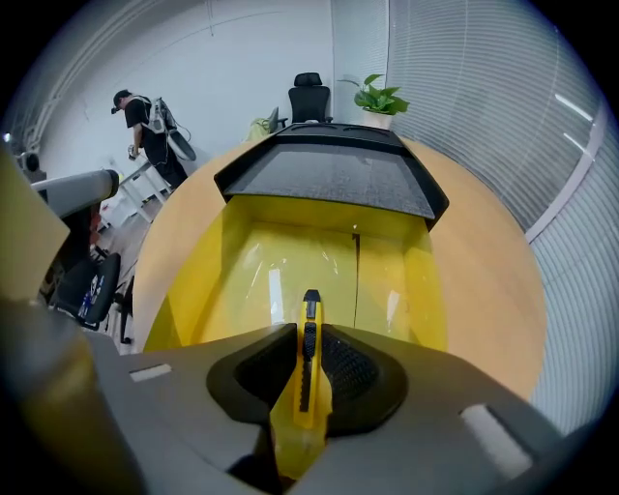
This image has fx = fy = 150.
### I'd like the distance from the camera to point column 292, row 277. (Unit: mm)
145 mm

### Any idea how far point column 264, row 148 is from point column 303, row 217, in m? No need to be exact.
0.11 m

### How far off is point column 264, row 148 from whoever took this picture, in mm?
162 mm

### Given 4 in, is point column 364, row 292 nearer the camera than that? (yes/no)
no

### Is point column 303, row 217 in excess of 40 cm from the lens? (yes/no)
no

